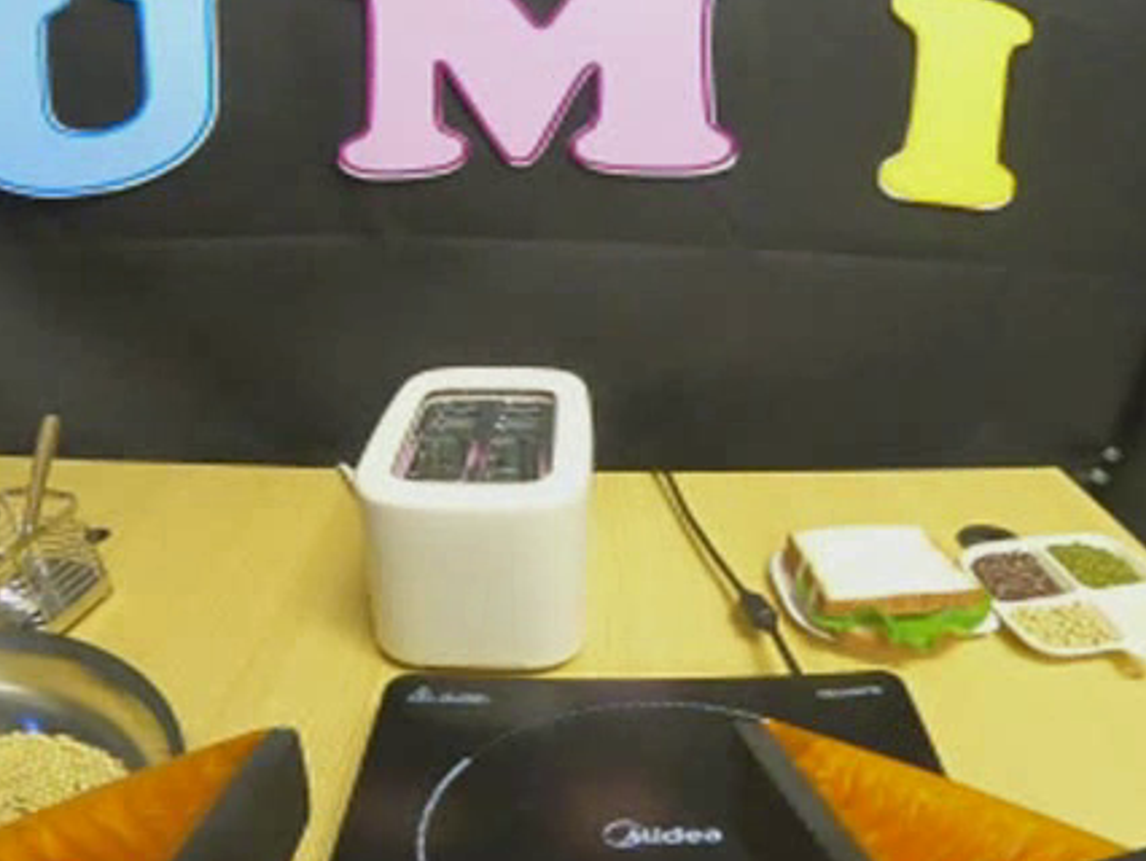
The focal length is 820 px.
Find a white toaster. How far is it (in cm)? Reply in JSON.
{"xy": [480, 450], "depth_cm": 47.1}
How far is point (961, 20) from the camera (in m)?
0.552
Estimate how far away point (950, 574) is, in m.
0.447
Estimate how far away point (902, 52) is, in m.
0.579
